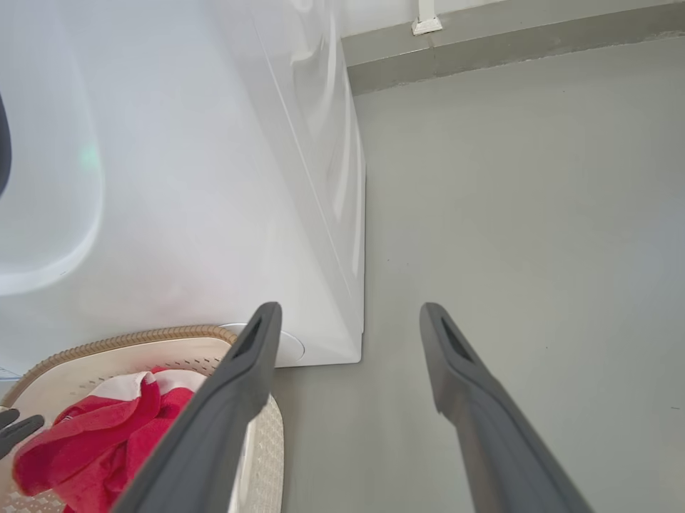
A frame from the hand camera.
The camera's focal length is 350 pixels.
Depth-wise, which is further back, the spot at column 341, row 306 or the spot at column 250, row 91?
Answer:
Of the spot at column 341, row 306 and the spot at column 250, row 91, the camera is farther from the spot at column 341, row 306.
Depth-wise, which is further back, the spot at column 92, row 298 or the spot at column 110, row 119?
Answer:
Of the spot at column 92, row 298 and the spot at column 110, row 119, the camera is farther from the spot at column 92, row 298.
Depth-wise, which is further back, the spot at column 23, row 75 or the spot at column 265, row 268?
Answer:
Of the spot at column 23, row 75 and the spot at column 265, row 268, the camera is farther from the spot at column 265, row 268.
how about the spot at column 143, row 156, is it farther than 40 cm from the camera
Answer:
No
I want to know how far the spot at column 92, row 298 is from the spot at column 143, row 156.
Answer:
The spot at column 143, row 156 lies at a distance from the spot at column 92, row 298 of about 19.5 cm.
